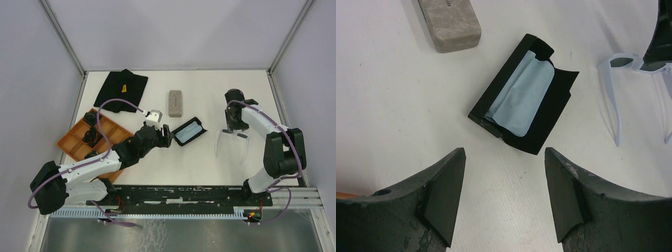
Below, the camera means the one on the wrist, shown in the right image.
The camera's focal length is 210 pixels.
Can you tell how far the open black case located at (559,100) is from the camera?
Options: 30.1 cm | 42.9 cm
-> 30.1 cm
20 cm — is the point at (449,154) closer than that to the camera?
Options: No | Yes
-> Yes
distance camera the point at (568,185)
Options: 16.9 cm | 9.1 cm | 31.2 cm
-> 9.1 cm
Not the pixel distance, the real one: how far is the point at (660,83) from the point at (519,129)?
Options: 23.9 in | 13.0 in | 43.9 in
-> 13.0 in
